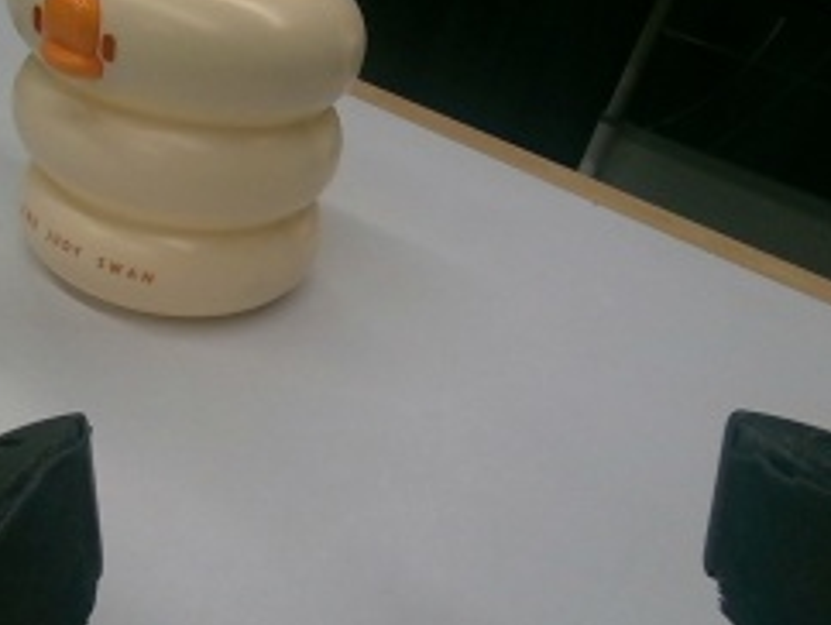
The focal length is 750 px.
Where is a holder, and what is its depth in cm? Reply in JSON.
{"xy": [183, 145], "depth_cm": 20.3}
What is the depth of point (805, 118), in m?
1.496
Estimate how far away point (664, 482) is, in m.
0.239
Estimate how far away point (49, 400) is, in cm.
20.7
